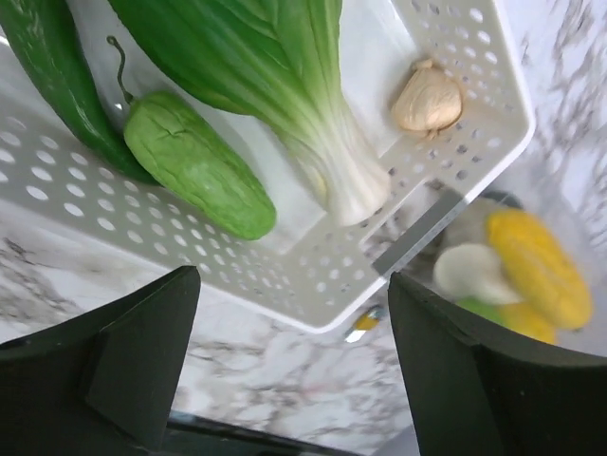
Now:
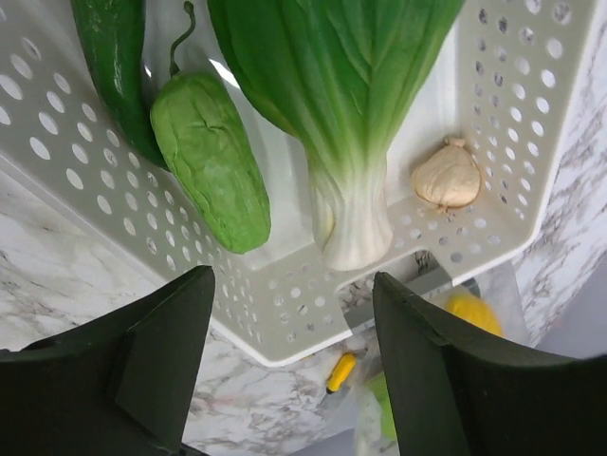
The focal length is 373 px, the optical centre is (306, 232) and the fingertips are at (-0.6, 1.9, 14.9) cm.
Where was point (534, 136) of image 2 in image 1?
[477, 24]
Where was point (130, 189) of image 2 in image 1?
[131, 208]
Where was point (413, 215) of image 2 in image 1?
[412, 151]
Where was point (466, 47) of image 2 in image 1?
out of view
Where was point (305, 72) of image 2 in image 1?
[219, 52]
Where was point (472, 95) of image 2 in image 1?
[414, 13]
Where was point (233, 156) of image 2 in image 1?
[204, 151]
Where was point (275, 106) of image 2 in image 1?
[221, 95]
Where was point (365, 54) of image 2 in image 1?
[259, 14]
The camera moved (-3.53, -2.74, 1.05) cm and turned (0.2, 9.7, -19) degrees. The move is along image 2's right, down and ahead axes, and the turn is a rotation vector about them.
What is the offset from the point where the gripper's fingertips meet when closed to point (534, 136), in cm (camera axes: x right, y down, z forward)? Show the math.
Match in image 1: (477, 24)
Lens distortion: small
Corrected for the turn = (477, 24) rotated by (-0.2, -9.7, 19) degrees = (459, 93)
Disparity in x = 459 − 534 = -75 px
Pixels from centre = 459 − 306 = 153 px
Depth = (focal length × move right − pixels from centre × move ahead) / disparity = (373 × (-3.53) − 153 × 1.05) / (-75) = (-1316.69 − 160.65) / (-75) = -1477.34 / (-75) = 19.7 cm
Right of the camera ≈ 12.2 cm
Down from the camera ≈ -5.1 cm
From the fingertips = (right, down, depth) − fingertips = (12.2, -5.1, 19.7) − (-0.6, 1.9, 14.9) = (12.8, -7.0, 4.8) cm
If I closed now, would that point be between the fingertips? no
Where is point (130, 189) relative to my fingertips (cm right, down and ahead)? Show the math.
Match in image 1: (131, 208)
Lens distortion: small
Corrected for the turn = (131, 208) rotated by (-0.2, -9.7, 19) degrees = (68, 135)
Disparity in x = 68 − 130 = -62 px
Pixels from centre = 68 − 306 = -238 px
Depth = (focal length × move right − pixels from centre × move ahead) / disparity = (373 × (-3.53) − (-238) × 1.05) / (-62) = (-1316.69 − (-249.9)) / (-62) = -1066.79 / (-62) = 17.2 cm
Right of the camera = (x − centre x) × depth / focal length = (130 − 306) × 17.2 / 373 = -8.1 cm
Down from the camera = (y − centre y) × depth / focal length = (189 − 232) × 17.2 / 373 = -2.0 cm
From the fingertips = (right, down, depth) − fingertips = (-8.1, -2.0, 17.2) − (-0.6, 1.9, 14.9) = (-7.5, -3.9, 2.3) cm
If I closed now, would that point be between the fingertips? no
